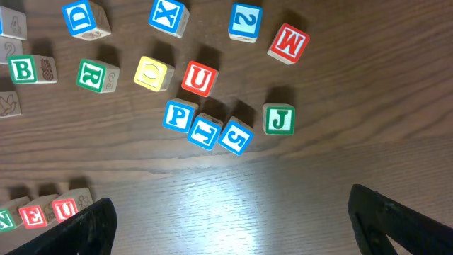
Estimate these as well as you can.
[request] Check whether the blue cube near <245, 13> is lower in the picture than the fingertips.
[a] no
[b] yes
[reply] a
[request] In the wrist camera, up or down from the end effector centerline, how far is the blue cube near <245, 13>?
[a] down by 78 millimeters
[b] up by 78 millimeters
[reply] b
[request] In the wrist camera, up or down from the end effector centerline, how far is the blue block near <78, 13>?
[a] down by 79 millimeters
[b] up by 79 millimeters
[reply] b
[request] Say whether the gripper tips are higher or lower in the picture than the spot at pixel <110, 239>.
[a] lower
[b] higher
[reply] b
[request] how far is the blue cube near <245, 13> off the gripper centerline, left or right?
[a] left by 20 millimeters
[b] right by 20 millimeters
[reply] b
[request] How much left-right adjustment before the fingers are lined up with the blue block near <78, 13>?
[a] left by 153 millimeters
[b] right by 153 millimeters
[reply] a
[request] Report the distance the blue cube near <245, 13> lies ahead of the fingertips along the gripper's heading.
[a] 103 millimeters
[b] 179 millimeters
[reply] b
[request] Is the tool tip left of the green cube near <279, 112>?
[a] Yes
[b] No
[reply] a
